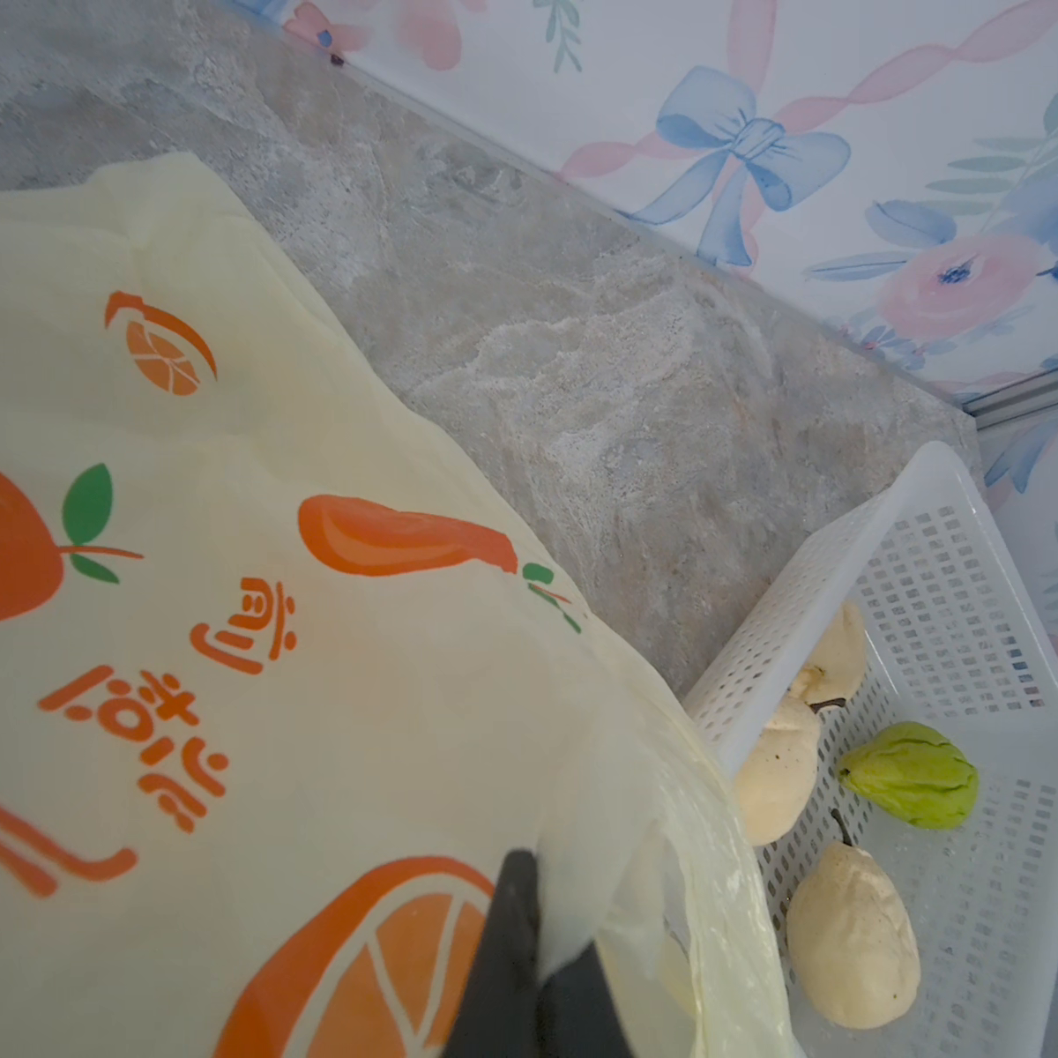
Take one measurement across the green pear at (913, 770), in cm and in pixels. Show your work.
True size ≈ 6.3 cm
Edge pixels: (889, 813), (937, 732)
Size in pixels = √((937 − 889)² + (813 − 732)²) = 94 px
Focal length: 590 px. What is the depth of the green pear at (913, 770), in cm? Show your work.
Depth = focal length × true size ÷ size in pixels = 590 × 6.3 ÷ 94 = 39.5 cm
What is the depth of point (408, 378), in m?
0.305
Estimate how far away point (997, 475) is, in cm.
67.2
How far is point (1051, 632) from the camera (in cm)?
61.4
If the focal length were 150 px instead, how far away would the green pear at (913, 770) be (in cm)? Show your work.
Depth = focal length × true size ÷ size in pixels = 150 × 6.3 ÷ 94 = 10.1 cm
